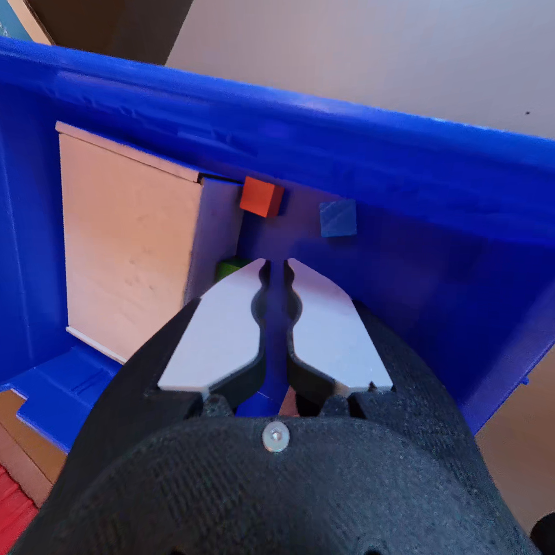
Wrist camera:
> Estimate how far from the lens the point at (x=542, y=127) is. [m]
0.113 m
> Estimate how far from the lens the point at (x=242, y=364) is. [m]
0.069 m
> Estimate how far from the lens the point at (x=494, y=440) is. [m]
0.160 m
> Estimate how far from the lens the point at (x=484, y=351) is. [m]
0.109 m
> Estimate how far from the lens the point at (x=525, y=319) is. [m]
0.095 m
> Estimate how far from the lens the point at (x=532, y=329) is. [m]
0.095 m
